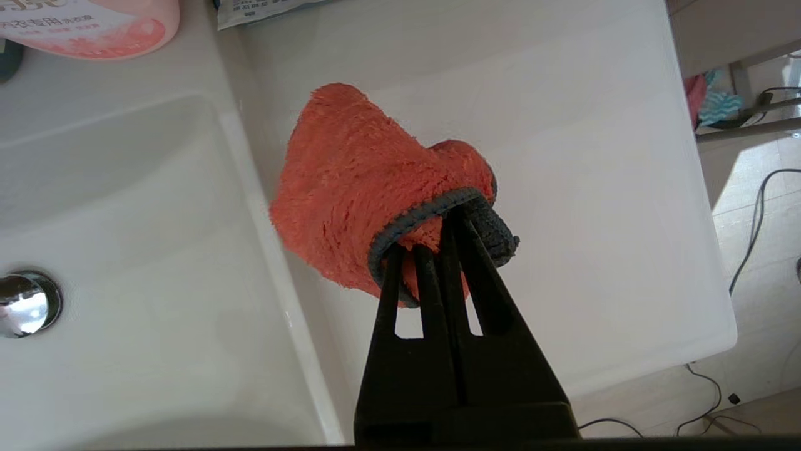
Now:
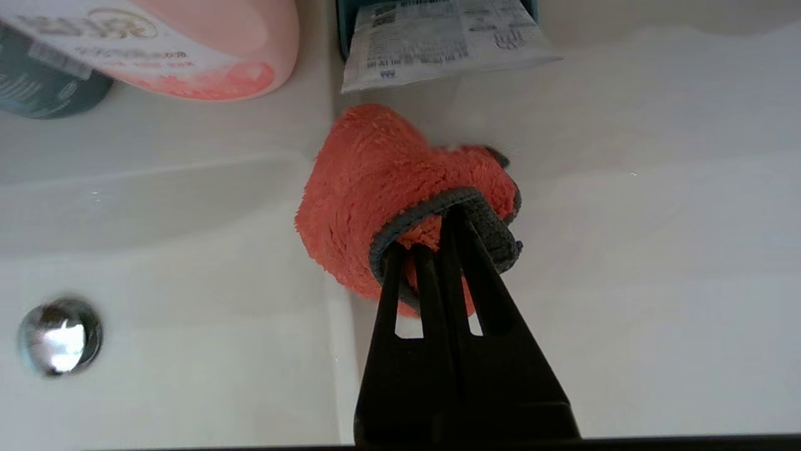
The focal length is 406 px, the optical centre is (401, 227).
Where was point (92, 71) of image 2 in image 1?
[7, 43]
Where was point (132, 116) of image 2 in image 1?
[51, 81]
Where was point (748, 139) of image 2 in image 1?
[528, 31]
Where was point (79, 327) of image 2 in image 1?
[38, 295]
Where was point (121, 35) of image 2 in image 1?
[38, 6]
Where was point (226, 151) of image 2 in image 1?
[140, 97]
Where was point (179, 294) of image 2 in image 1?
[126, 243]
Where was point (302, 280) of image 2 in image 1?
[228, 199]
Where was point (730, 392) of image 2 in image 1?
[546, 210]
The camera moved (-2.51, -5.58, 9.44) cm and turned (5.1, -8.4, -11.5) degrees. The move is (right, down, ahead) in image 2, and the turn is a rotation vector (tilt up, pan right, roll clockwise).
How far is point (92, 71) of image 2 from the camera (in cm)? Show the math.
In image 1: (7, 43)
Lens distortion: small
Corrected for the turn = (7, 43) rotated by (-5.1, 8.4, 11.5) degrees = (154, 44)
Parallax in x = 154 - 92 = 62 px
Pixels from centre = 154 - 401 = -247 px
Depth = (focal length · move right - pixels from centre · move ahead) / parallax = (406 · (-2.51) - (-247) · 9.44) / 62 = (-1019.06 - (-2331.68)) / 62 = 1312.62 / 62 = 21.2 cm
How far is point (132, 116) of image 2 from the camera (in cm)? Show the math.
In image 1: (51, 81)
Lens distortion: small
Corrected for the turn = (51, 81) rotated by (-5.1, 8.4, 11.5) degrees = (179, 80)
Parallax in x = 179 - 132 = 47 px
Pixels from centre = 179 - 401 = -222 px
Depth = (focal length · move right - pixels from centre · move ahead) / parallax = (406 · (-2.51) - (-222) · 9.44) / 47 = (-1019.06 - (-2095.68)) / 47 = 1076.62 / 47 = 22.9 cm
